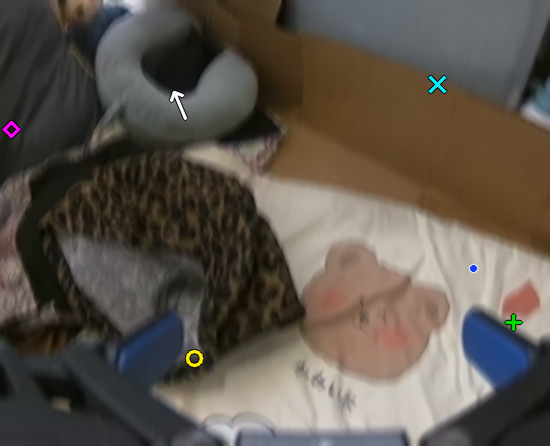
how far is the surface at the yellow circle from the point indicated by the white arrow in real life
45 cm.
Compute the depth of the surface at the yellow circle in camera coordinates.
52 cm.
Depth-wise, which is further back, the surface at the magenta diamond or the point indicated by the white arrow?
The point indicated by the white arrow.
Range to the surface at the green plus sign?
60 cm.
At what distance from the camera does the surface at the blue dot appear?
67 cm.
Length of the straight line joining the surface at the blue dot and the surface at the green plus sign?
12 cm.
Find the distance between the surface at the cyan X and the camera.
66 cm.
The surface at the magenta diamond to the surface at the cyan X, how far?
70 cm.
